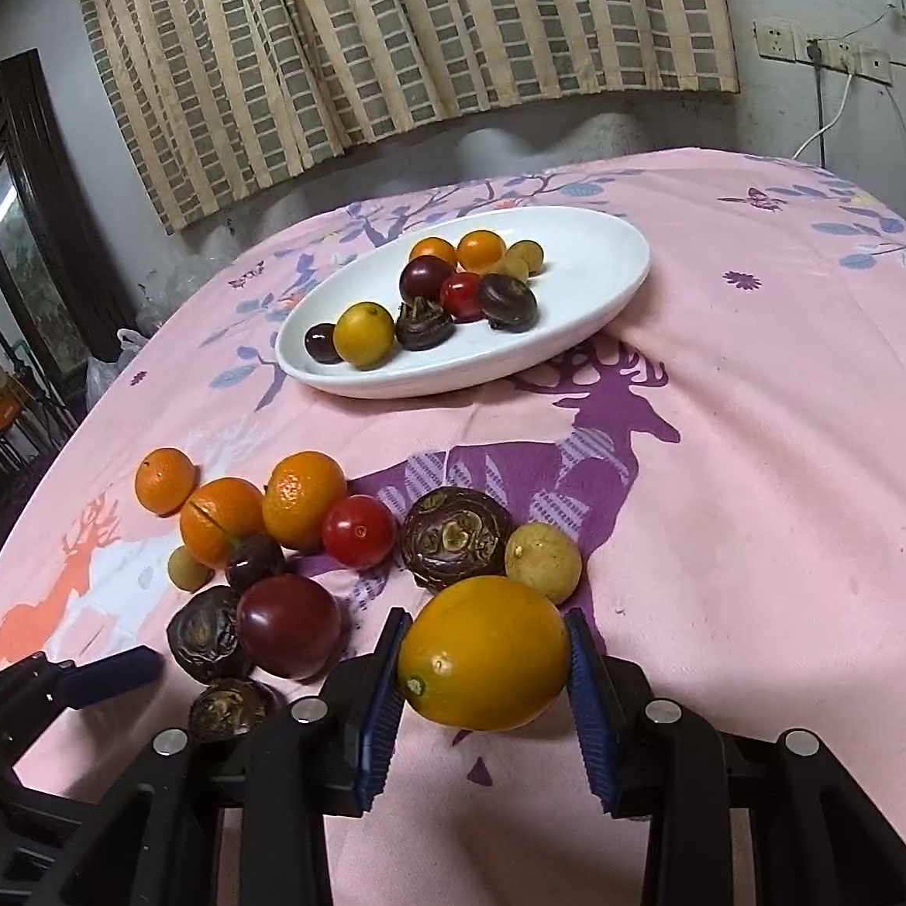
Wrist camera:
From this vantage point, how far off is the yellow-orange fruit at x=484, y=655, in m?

0.092

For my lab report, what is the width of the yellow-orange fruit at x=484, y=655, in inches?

1.5

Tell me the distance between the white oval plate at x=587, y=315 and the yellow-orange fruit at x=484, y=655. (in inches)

6.8

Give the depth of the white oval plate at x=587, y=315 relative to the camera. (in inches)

8.3

